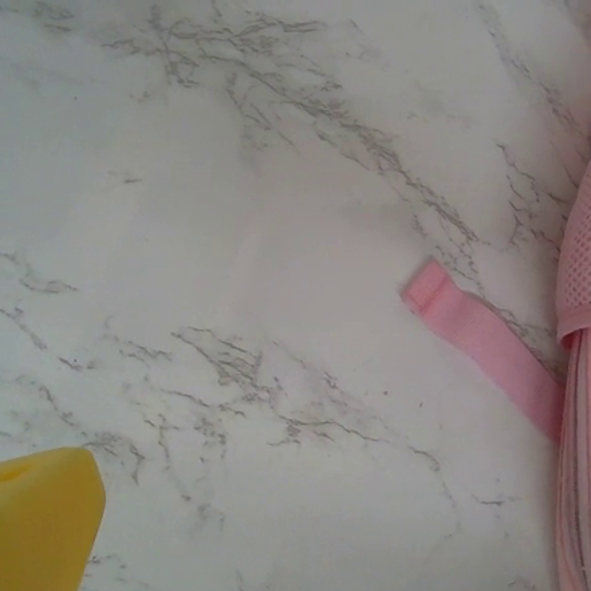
Does shifting the gripper rightward move it toward the loose pink strap at column 484, row 342?
[A] No
[B] Yes
B
Does 92 millimeters of forward motion undershoot the loose pink strap at column 484, row 342, in terms of where the gripper's fingertips end up?
[A] No
[B] Yes
B
